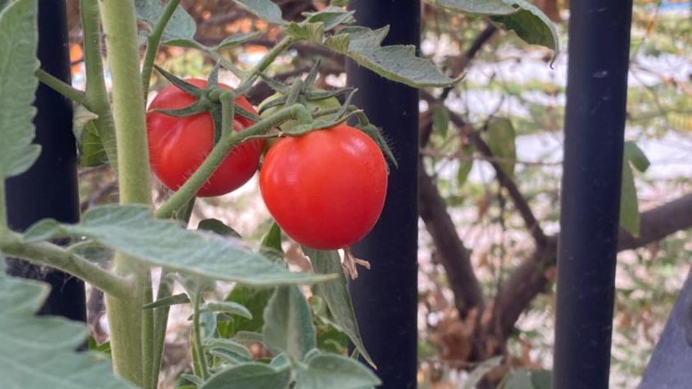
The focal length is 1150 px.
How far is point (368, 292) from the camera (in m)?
0.46
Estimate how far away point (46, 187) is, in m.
0.39
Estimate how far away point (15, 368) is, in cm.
21.3
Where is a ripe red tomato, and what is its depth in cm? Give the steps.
Pixel: (324, 186)
Endpoints: (262, 193), (385, 178)
Apparent span = √((385 − 262)² + (193 − 178)²) = 124 px
True span ≈ 4.0 cm
Depth = focal length × true span ÷ apparent span = 1150 × 4.0 ÷ 124 = 37.1 cm
